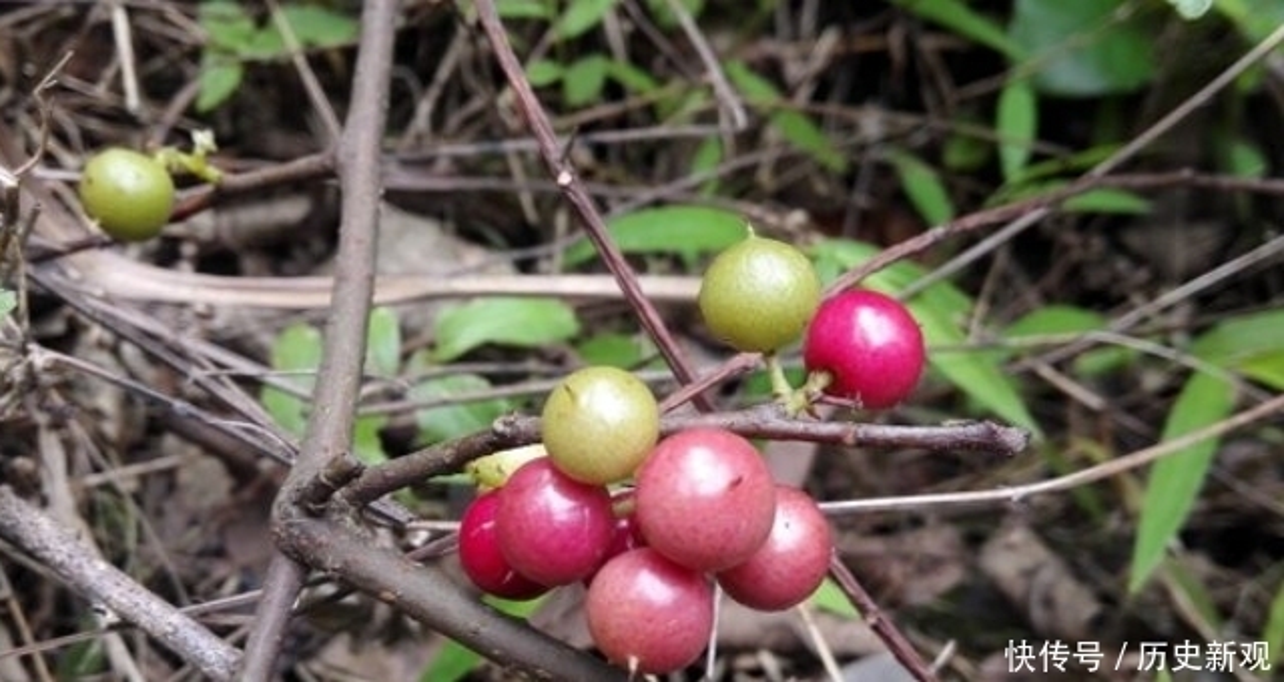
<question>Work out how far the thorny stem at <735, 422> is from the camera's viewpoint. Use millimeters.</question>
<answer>186</answer>
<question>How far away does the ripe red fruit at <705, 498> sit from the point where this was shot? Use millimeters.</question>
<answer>175</answer>
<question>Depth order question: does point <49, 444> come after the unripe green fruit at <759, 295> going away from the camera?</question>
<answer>Yes.</answer>
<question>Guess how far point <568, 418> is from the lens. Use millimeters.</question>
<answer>179</answer>
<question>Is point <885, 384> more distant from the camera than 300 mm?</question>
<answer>No.</answer>
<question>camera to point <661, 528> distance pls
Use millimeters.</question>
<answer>178</answer>
